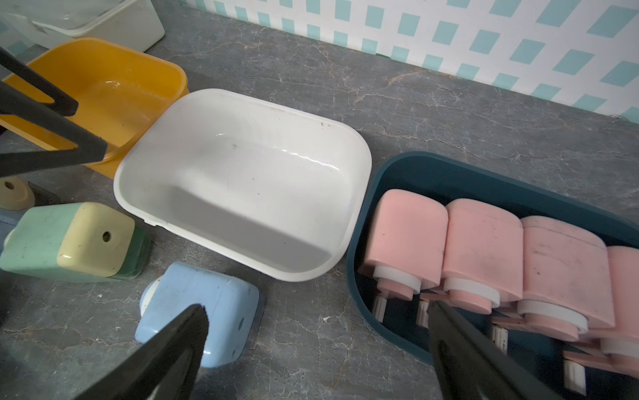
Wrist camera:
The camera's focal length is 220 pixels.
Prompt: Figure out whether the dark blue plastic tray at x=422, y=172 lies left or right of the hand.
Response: Right.

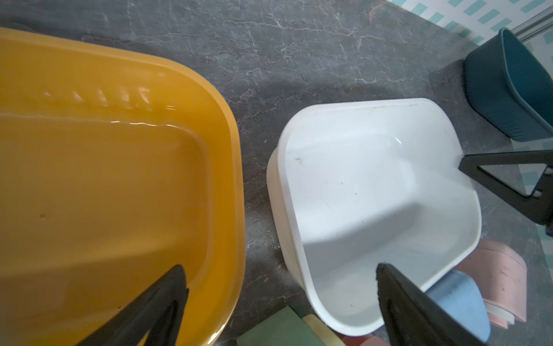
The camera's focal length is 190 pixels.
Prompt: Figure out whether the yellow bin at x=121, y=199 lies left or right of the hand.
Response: Left.

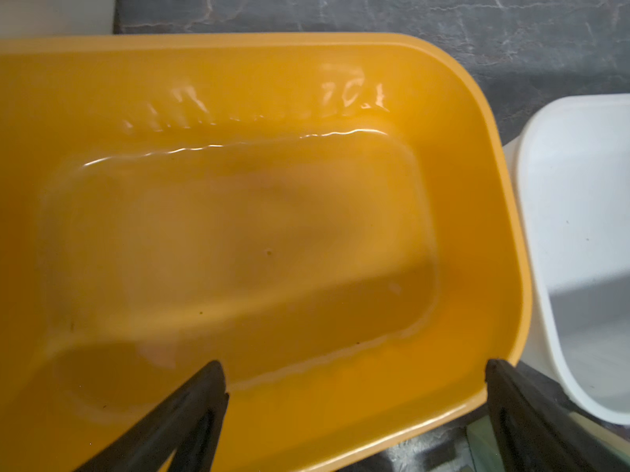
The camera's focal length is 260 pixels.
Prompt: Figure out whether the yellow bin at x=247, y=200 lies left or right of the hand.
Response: Left.

